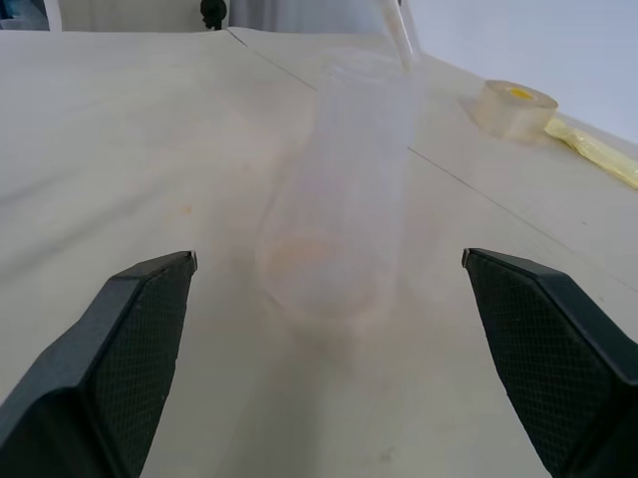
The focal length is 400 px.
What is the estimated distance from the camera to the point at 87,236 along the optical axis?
0.770 feet

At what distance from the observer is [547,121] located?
0.48m

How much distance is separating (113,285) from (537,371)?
0.262 ft

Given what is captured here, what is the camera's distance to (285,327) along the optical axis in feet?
0.68

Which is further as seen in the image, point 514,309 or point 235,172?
point 235,172

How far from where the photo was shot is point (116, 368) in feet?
0.20

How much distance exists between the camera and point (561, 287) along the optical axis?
7.2 cm

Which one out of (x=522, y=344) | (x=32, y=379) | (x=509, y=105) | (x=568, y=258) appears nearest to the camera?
(x=32, y=379)

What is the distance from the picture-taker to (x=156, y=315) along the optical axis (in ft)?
0.24

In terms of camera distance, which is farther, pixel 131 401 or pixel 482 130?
pixel 482 130

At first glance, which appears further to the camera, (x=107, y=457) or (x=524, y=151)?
(x=524, y=151)

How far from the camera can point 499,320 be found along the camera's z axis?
0.281 ft

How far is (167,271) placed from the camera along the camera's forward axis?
83mm

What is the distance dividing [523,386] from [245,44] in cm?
64.5

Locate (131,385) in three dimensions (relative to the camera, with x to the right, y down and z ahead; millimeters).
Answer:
(-30, 24, 65)

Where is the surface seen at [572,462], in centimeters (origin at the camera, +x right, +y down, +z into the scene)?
(4.2, 3.6, 6.3)

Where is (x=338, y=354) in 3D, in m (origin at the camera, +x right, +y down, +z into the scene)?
(0.012, 0.058, 0.199)

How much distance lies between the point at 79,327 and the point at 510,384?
0.08 m

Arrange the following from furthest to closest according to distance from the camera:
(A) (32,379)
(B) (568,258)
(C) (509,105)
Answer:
(C) (509,105), (B) (568,258), (A) (32,379)

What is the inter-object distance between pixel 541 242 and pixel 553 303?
295mm

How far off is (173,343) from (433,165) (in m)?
0.36

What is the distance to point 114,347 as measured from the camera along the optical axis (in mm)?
61

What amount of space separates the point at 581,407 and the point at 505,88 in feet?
1.72
